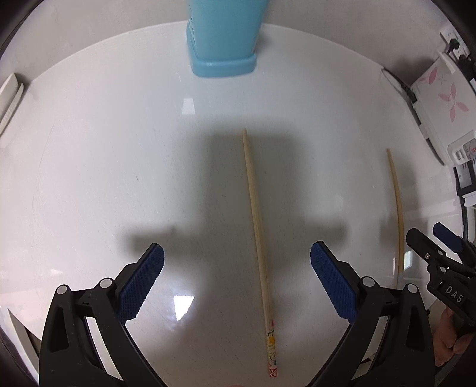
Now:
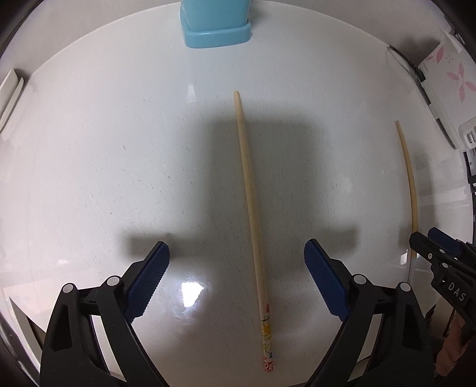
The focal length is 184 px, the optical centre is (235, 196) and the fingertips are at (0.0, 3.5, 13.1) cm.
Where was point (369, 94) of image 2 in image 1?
[361, 116]
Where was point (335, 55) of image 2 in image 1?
[331, 81]
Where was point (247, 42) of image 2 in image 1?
[252, 72]
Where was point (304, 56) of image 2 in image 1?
[303, 86]
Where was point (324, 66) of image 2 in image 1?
[320, 94]
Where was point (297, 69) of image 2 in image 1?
[297, 100]
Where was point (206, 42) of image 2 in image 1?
[214, 72]
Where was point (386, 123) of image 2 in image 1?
[375, 142]
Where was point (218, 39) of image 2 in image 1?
[226, 70]
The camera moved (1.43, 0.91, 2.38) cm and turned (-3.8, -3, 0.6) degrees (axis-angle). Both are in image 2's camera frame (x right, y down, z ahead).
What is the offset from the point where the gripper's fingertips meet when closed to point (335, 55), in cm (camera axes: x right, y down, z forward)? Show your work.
Same point in image 1: (331, 81)
Lens distortion: too large to triangulate
Estimated depth ≈ 15.9 cm
Right of the camera ≈ 13.0 cm
Down from the camera ≈ -18.4 cm
Offset = (right, down, depth) − fingertips = (13.0, -18.4, 15.9) − (0.0, 3.5, 13.1) = (13.0, -21.9, 2.8) cm
Would the fingertips close on that exact spot? no
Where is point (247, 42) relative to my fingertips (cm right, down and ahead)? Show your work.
Same point in image 1: (252, 72)
Lens distortion: significant, but it mostly cancels in the depth
With the camera's turn undone = (252, 72) rotated by (3.8, 3, -0.6) degrees = (261, 52)
Parallax in x = 261 − 247 = 14 px
Pixels from centre = 261 − 235 = 26 px
Depth = (focal length × move right − pixels from centre × move ahead) ÷ parallax = (184 × 1.43 − 26 × 2.38) ÷ 14 = (263.12 − 61.88) ÷ 14 = 201.24 ÷ 14 = 14.4 cm
Right of the camera ≈ 1.2 cm
Down from the camera ≈ -16.5 cm
Offset = (right, down, depth) − fingertips = (1.2, -16.5, 14.4) − (0.0, 3.5, 13.1) = (1.2, -20.0, 1.3) cm
Would the fingertips close on that exact spot? no
